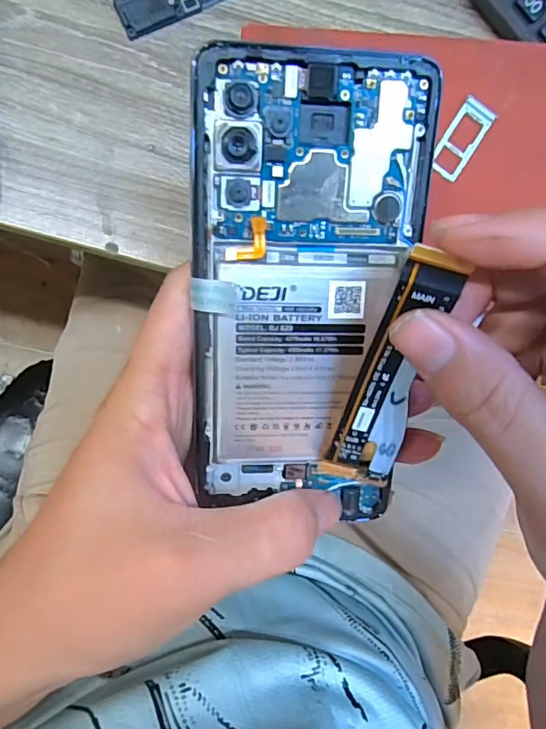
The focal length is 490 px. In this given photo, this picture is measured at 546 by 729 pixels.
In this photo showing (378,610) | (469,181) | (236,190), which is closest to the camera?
(236,190)

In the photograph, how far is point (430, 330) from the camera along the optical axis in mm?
135

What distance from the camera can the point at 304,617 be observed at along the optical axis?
313mm

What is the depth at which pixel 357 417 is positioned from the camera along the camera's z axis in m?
0.17

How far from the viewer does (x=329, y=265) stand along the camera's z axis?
0.522 ft

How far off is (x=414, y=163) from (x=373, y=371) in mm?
67

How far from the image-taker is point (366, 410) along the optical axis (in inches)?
6.51

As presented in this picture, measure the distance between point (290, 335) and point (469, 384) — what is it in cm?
5.9

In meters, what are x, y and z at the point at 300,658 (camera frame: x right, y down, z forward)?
(0.016, 0.165, 0.276)

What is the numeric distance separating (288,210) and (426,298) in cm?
5.0

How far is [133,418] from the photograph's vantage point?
15.7 cm

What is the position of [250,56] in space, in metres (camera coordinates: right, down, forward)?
(-0.006, -0.087, 0.138)

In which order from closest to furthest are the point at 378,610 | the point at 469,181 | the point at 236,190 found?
1. the point at 236,190
2. the point at 469,181
3. the point at 378,610

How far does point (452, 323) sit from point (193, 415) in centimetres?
8.9

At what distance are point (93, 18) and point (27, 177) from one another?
81 millimetres

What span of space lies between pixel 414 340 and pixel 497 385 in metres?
0.03

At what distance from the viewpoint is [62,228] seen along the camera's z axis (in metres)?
0.23

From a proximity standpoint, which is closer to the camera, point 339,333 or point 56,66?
point 339,333

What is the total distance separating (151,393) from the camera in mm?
159

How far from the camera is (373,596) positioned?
14.19 inches

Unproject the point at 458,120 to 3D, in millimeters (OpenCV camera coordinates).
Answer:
(80, -105, 212)

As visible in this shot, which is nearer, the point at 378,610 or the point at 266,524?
the point at 266,524

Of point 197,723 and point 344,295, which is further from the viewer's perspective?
point 197,723
